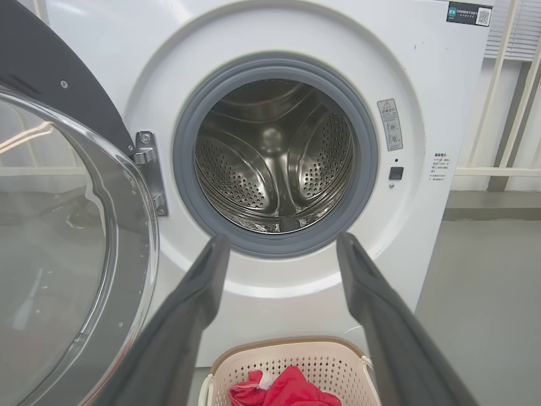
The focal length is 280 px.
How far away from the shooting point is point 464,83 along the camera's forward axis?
1.231 feet

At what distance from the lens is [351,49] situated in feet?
1.21

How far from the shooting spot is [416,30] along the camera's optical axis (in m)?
0.35

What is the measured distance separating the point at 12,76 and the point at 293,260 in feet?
1.45

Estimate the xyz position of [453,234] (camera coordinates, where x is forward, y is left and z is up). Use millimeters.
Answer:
(1150, -794, -139)

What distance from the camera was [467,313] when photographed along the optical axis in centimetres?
75.8

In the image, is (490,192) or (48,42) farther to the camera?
(490,192)

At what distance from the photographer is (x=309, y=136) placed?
73.1 cm

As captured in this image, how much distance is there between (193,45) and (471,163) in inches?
59.11

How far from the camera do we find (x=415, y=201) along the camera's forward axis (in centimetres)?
44.9

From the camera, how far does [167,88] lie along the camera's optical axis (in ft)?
1.27

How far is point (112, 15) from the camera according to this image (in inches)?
13.24

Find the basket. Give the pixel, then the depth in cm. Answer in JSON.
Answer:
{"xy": [287, 352], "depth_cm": 52.4}

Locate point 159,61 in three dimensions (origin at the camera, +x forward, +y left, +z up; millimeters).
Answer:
(367, 148, 190)

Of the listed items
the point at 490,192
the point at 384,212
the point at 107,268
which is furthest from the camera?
the point at 490,192

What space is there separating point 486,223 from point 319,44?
1.35 m

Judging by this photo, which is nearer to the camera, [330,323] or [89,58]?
[89,58]

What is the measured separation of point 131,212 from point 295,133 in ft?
1.68
